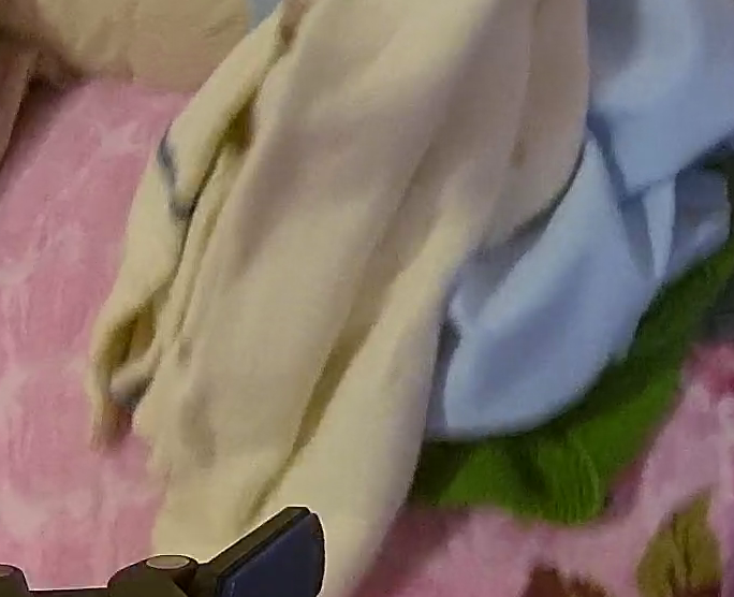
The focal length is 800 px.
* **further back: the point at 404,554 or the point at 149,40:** point at 149,40
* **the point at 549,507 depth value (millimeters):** 440
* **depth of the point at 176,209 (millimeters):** 519
